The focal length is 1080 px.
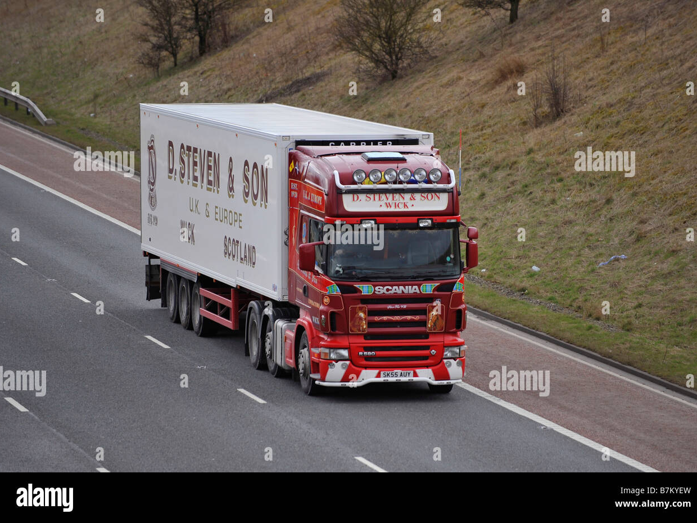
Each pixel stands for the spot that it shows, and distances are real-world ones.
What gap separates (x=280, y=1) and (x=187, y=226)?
120 feet

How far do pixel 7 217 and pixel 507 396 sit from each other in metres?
18.9

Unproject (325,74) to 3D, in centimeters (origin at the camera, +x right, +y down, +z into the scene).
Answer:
(-96, -772, 4454)

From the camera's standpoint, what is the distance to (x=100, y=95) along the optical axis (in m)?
51.3

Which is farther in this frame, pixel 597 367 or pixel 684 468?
pixel 597 367

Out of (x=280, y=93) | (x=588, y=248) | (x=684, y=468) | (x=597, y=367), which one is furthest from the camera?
(x=280, y=93)

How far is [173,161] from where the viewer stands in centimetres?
2208

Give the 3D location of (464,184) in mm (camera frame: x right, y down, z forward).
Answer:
(3377, -2260, 31516)

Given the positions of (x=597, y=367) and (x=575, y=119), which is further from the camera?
(x=575, y=119)

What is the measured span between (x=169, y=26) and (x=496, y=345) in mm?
34957

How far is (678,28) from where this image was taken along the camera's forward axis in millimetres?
32922

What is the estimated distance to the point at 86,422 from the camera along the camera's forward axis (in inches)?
625

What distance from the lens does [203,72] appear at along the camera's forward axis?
50.1 m

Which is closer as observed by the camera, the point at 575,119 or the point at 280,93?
the point at 575,119

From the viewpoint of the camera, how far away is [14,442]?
14865 mm

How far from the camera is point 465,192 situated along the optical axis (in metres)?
30.9

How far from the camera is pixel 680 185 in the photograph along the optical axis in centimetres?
2606

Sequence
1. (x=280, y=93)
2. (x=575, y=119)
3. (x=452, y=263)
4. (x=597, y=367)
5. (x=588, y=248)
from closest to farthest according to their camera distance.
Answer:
(x=452, y=263) < (x=597, y=367) < (x=588, y=248) < (x=575, y=119) < (x=280, y=93)

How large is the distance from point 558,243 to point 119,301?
10.6 meters

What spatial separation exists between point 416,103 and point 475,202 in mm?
8604

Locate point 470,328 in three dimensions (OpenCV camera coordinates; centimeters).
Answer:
(254, 139, 2249)

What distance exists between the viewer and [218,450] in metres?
14.6

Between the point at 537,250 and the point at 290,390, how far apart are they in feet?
35.3
